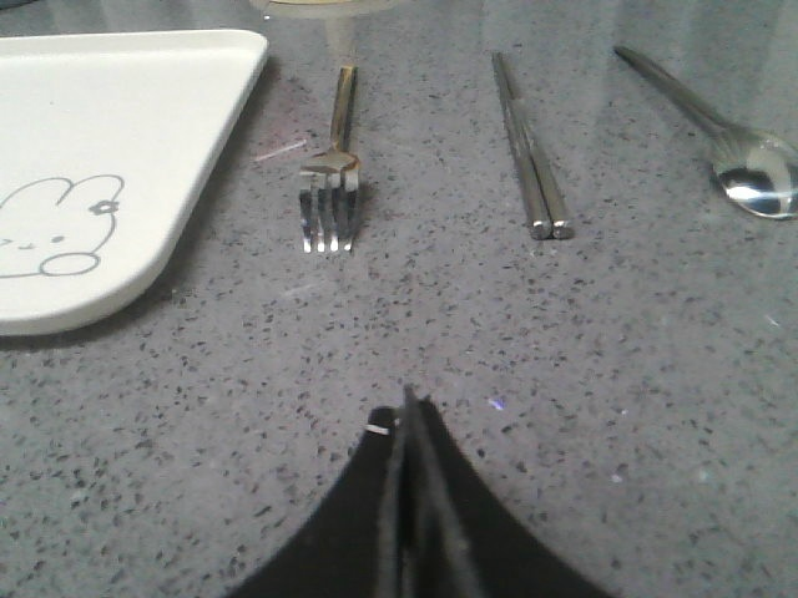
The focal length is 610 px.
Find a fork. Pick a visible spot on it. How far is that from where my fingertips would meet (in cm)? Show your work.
Where the fingertips would meet: at (410, 453), depth ≈ 11.7 cm
Fork: at (331, 175), depth ≈ 22.6 cm
Forward = object depth - fingertip depth = 22.6 - 11.7 = 10.9 cm
Right of the fingertips ≈ -2.7 cm
Down from the fingertips ≈ -7.2 cm
Distance = √(forward² + right² + down²) = √(10.9² + (-2.7)² + (-7.2)²) = 13.3 cm
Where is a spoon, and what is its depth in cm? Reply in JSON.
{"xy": [736, 143], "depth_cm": 25.1}
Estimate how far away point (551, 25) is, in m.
0.40
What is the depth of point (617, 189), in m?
0.24
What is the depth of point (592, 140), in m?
0.28
